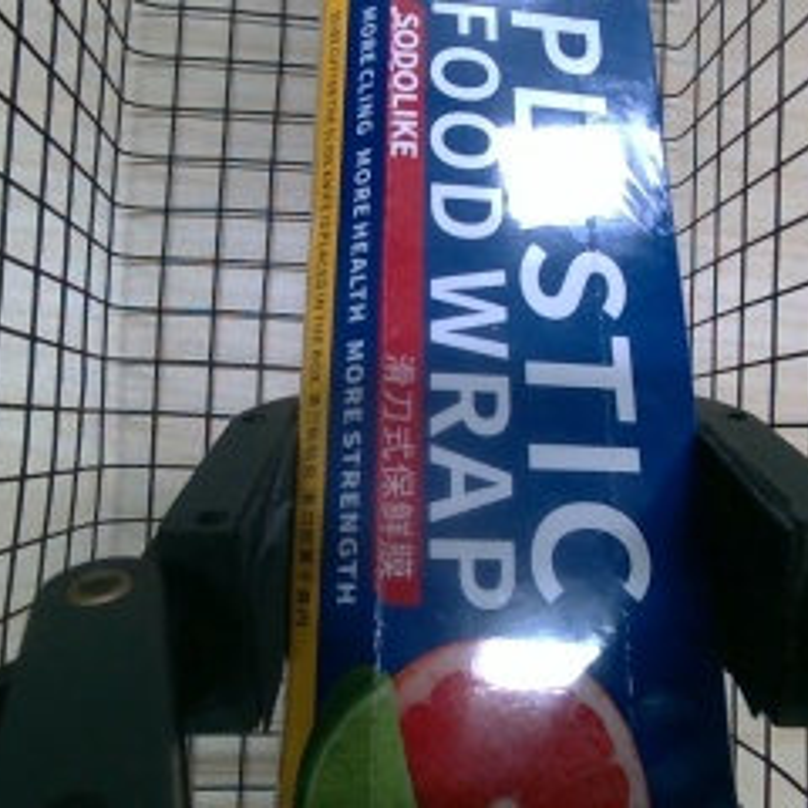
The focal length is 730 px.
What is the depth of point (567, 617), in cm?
7.1
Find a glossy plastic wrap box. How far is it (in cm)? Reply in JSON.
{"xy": [503, 671], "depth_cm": 6.8}
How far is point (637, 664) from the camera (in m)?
0.071
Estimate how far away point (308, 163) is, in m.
0.188
